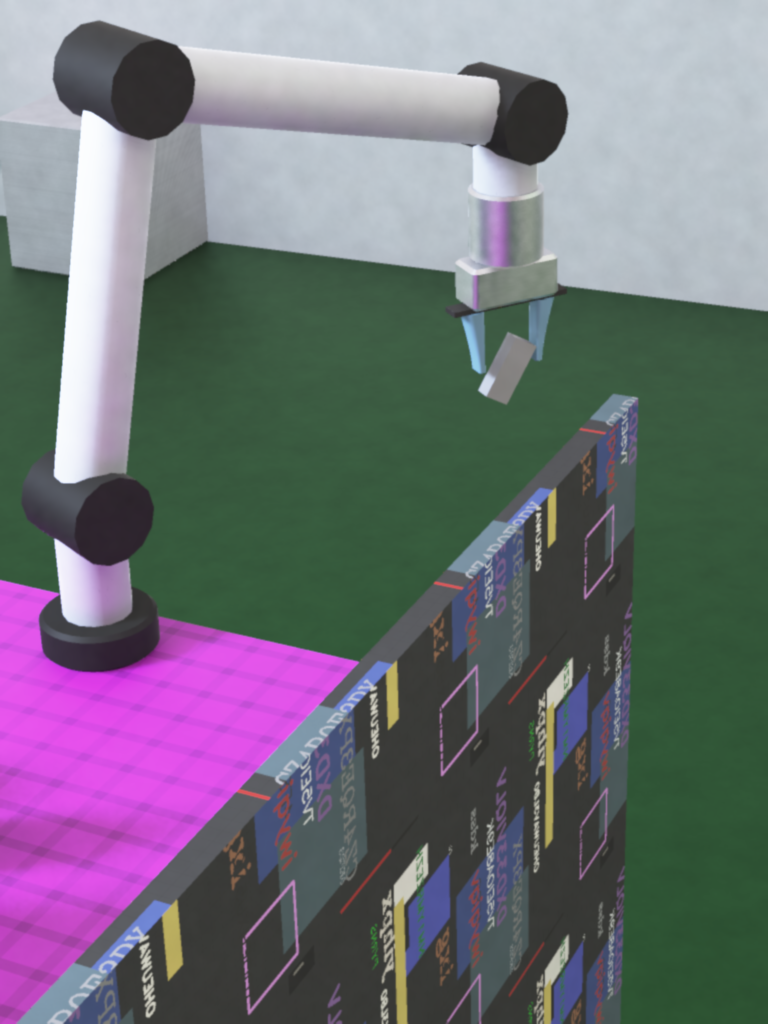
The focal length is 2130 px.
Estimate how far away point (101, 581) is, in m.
1.815
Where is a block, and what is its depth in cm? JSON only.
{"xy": [507, 368], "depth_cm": 207.8}
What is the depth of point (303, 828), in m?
1.202
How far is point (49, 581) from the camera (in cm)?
334.0
